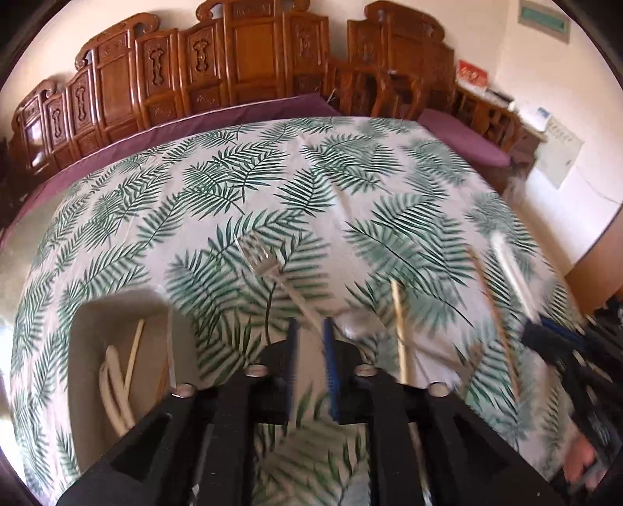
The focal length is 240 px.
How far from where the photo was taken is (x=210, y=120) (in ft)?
2.504

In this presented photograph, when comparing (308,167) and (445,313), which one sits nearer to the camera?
(445,313)

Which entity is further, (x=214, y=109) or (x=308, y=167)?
(x=214, y=109)

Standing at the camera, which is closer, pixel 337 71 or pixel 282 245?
pixel 282 245

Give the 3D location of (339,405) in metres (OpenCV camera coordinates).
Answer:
(0.009, 0.043, 0.064)

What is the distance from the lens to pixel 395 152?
1.328 ft

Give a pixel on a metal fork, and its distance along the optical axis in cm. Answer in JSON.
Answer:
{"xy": [273, 273], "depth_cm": 23.6}

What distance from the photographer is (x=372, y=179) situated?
1.117 ft

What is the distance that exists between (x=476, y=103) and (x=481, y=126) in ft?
0.486

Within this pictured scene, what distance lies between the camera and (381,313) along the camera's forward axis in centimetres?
21.5

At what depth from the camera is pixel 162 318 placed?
7.55 inches

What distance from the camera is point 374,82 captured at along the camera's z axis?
1.848 ft

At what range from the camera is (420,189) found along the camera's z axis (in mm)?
337

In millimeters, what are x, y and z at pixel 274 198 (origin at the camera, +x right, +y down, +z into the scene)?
(-48, -87, 303)

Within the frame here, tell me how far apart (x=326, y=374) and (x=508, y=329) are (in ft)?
0.722

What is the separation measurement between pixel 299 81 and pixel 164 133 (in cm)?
64.5

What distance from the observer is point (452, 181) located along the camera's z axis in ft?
1.191

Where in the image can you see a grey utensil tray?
(90, 335)

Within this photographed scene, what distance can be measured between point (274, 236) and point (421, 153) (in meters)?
0.364
